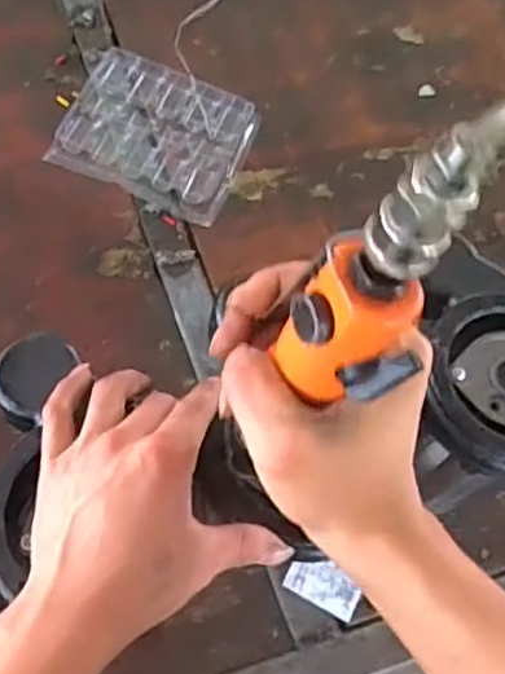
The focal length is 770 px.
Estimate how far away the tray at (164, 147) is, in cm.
74.7
